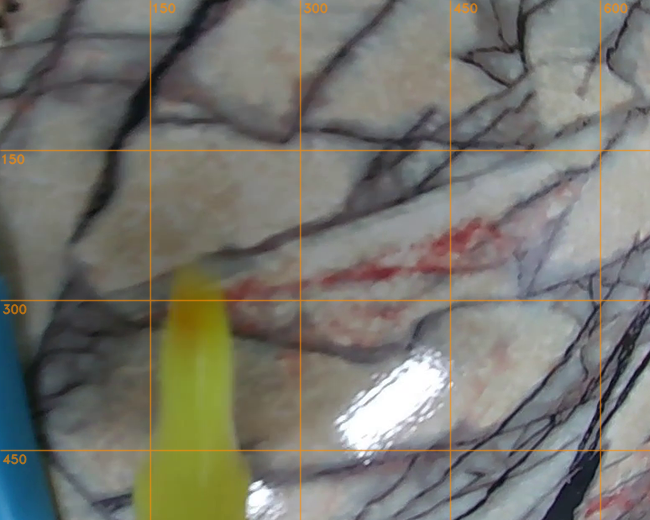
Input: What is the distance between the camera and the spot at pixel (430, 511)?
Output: 13 cm
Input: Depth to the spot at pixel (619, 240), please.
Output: 13 cm
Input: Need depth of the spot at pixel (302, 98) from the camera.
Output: 11 cm
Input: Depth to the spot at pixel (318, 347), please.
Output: 12 cm
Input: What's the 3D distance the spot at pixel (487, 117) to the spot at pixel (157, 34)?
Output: 7 cm
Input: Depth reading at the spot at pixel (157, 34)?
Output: 10 cm
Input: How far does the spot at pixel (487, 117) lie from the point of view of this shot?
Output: 11 cm
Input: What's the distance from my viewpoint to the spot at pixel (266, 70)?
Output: 11 cm
